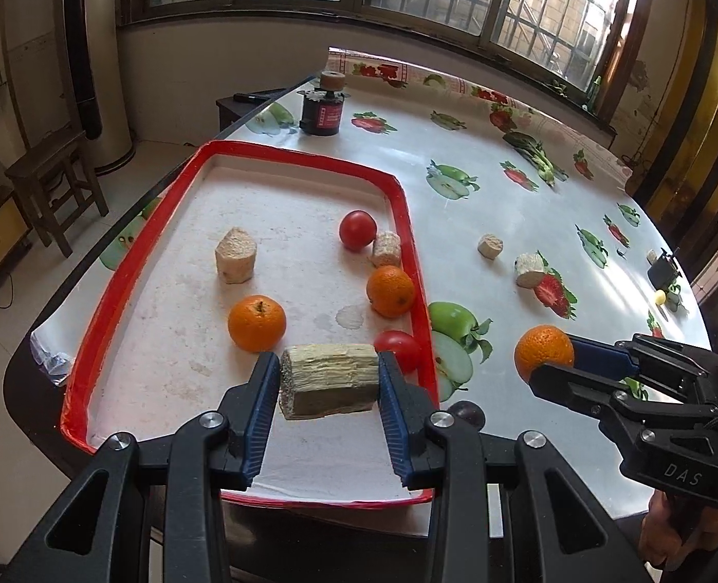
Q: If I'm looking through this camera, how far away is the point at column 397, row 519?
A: 15.0 cm
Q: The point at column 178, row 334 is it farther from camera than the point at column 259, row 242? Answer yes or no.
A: No
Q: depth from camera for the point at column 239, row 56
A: 118.2 cm
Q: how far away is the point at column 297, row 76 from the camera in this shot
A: 126.3 cm
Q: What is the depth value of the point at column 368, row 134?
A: 44.6 cm
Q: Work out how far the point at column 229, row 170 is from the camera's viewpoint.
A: 29.8 cm
